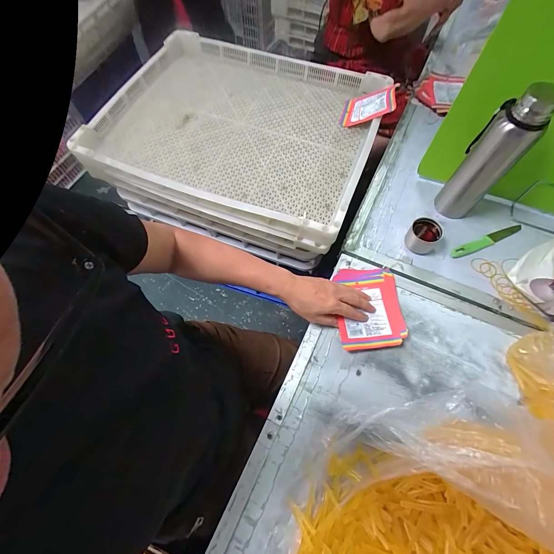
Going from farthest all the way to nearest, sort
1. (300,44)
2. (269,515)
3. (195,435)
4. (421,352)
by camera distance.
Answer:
1. (300,44)
2. (421,352)
3. (269,515)
4. (195,435)

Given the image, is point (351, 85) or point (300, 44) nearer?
point (351, 85)

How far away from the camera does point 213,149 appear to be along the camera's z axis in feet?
2.279

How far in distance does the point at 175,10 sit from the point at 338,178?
3.929ft

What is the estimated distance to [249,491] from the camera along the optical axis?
17.15 inches

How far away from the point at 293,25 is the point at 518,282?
1251 millimetres

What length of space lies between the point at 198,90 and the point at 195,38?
0.164 meters

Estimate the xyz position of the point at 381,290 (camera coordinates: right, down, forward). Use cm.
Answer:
(20.5, 2.7, 55.6)

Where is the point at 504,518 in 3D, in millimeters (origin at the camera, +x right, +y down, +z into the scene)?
(277, 293, 345)

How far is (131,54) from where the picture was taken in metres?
1.318

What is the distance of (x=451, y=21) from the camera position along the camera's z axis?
32.23 inches

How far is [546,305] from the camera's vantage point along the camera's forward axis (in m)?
0.509

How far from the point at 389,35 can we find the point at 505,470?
3.204 feet

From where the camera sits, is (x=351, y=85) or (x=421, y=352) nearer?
(x=421, y=352)

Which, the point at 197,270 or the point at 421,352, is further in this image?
the point at 421,352

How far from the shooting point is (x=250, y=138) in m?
0.708

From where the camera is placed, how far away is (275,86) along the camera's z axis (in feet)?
2.572

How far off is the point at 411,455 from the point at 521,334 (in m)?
0.327

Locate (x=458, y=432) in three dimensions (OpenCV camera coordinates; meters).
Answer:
(0.264, 0.225, 0.412)

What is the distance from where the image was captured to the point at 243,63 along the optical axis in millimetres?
805

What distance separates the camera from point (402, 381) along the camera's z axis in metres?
0.503

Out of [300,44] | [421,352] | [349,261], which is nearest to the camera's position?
[421,352]

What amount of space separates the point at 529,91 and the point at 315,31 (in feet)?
3.148
